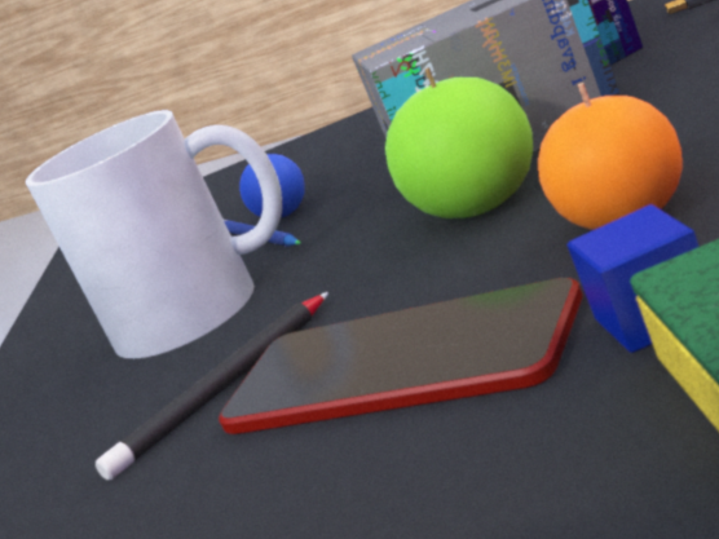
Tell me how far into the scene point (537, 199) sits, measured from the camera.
~61.6 centimetres
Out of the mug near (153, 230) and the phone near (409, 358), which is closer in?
The phone
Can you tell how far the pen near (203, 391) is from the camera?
~54.7 centimetres
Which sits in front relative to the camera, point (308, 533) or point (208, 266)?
Point (308, 533)
